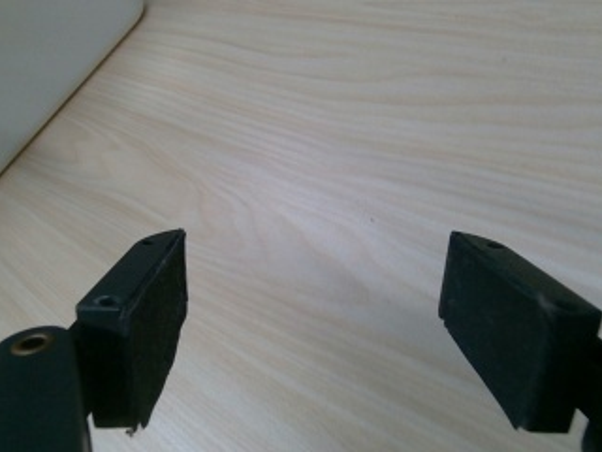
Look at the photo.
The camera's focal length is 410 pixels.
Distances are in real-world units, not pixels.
The direct distance between pixel (209, 98) and pixel (78, 290) works out to 15.3 cm.
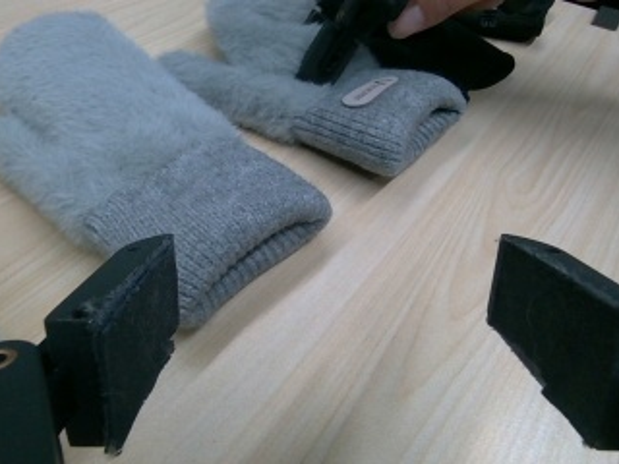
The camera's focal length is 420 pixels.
The direct distance between pixel (501, 188) and the labelled mitten seen at (343, 97) works out to 9.8 cm.
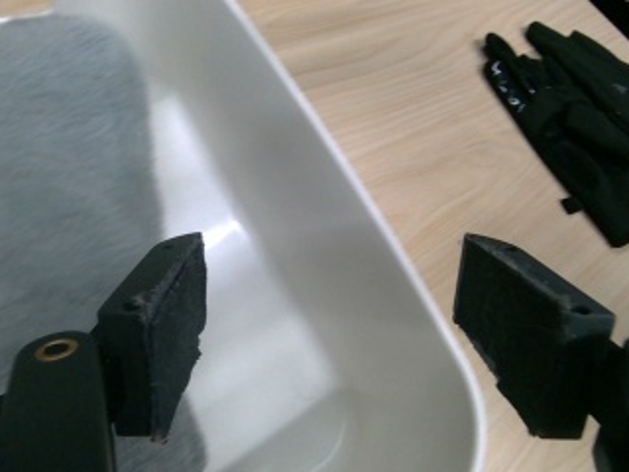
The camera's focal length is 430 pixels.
The direct distance between the grey fuzzy mitten seen at (26, 197) and pixel (111, 179) works out to 4.2 cm.
